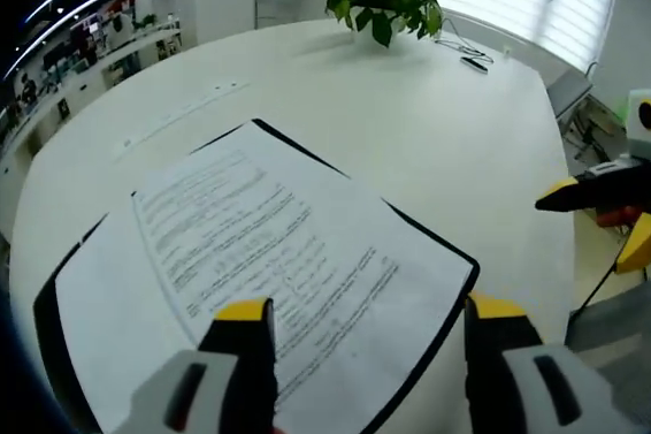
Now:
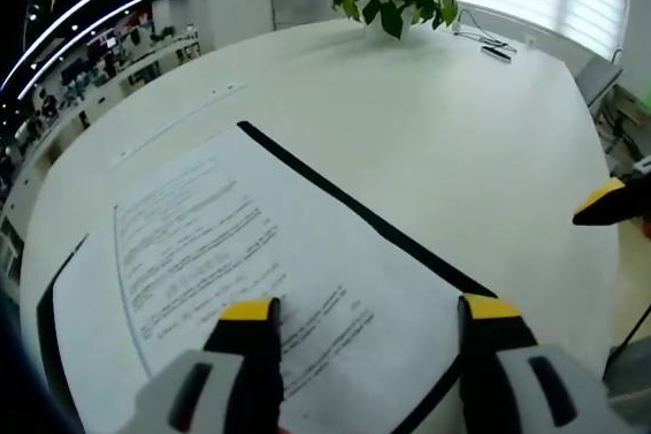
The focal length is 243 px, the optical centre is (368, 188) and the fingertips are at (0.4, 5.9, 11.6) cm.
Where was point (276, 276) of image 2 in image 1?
[317, 246]
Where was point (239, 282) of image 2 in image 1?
[285, 254]
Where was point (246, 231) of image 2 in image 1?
[284, 213]
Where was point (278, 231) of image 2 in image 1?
[313, 211]
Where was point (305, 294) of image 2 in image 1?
[343, 255]
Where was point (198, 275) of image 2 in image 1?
[246, 252]
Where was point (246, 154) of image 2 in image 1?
[270, 148]
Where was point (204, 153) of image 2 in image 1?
[226, 146]
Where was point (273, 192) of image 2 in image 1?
[302, 181]
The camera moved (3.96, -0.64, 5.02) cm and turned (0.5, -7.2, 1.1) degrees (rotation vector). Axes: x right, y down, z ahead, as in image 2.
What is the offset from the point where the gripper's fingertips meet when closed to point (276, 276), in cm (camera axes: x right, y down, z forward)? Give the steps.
Match in image 1: (317, 246)
Lens distortion: too large to triangulate
Depth by eye ~ 12.8 cm
Right of the camera ~ -5.4 cm
Down from the camera ~ 5.2 cm
Offset = (right, down, depth) - fingertips = (-5.4, 5.2, 12.8) - (0.4, 5.9, 11.6) = (-5.8, -0.7, 1.2) cm
Between the fingers? no
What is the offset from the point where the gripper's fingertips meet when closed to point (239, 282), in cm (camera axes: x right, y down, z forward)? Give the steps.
Match in image 1: (285, 254)
Lens distortion: too large to triangulate
Depth by eye ~ 12.3 cm
Right of the camera ~ -7.7 cm
Down from the camera ~ 5.6 cm
Offset = (right, down, depth) - fingertips = (-7.7, 5.6, 12.3) - (0.4, 5.9, 11.6) = (-8.1, -0.3, 0.7) cm
Between the fingers? no
